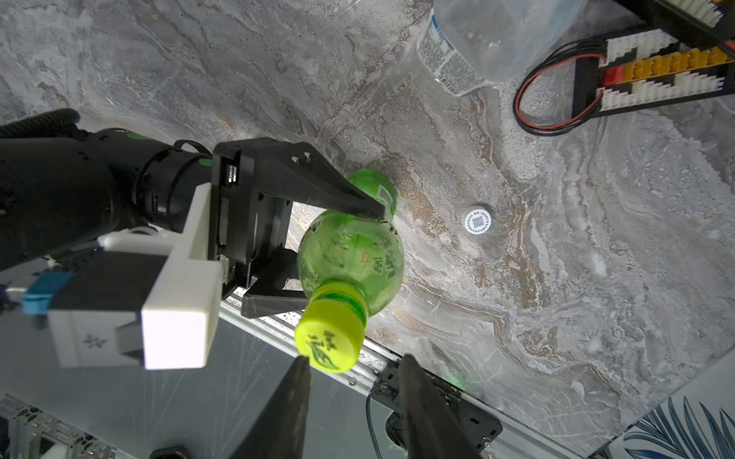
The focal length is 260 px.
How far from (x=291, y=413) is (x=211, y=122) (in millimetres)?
331

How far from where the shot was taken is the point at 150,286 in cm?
9.7

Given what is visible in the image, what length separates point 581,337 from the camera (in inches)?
13.51

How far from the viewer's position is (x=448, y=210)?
1.025 ft

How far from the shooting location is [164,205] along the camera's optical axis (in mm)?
167

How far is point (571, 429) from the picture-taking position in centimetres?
38.9

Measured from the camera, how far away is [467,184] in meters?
0.301

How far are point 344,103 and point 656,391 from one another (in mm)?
553

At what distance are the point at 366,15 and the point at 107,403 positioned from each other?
73.1 cm

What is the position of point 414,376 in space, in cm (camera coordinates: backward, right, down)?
(-9.1, 2.1, 5.0)

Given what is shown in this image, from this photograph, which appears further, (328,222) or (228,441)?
(228,441)

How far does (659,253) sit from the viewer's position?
0.302 metres

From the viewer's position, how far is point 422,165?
30.0 centimetres

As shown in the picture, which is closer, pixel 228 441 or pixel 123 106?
pixel 123 106

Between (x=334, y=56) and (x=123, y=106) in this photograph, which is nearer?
(x=334, y=56)

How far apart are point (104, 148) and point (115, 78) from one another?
0.714ft

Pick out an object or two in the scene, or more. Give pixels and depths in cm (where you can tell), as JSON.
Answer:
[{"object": "clear bottle", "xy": [477, 39]}, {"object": "yellow-green cap", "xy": [328, 337], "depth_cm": 10.5}, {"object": "whitish cap", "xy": [477, 220], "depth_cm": 30.3}]

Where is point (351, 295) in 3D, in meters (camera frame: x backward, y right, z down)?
(-0.120, -0.002, 0.031)
